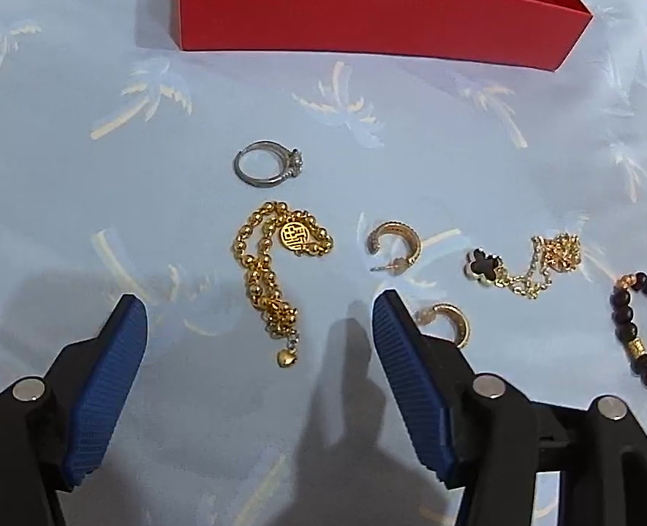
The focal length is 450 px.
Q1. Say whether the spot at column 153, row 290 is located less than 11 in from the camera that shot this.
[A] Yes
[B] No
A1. [A] Yes

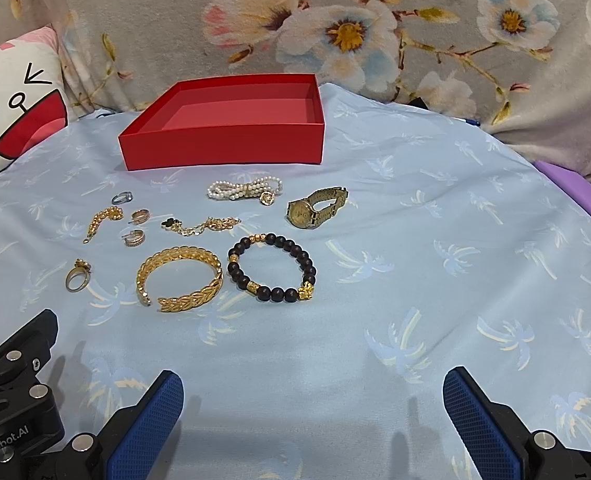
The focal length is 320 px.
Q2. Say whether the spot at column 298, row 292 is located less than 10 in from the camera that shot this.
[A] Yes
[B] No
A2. [A] Yes

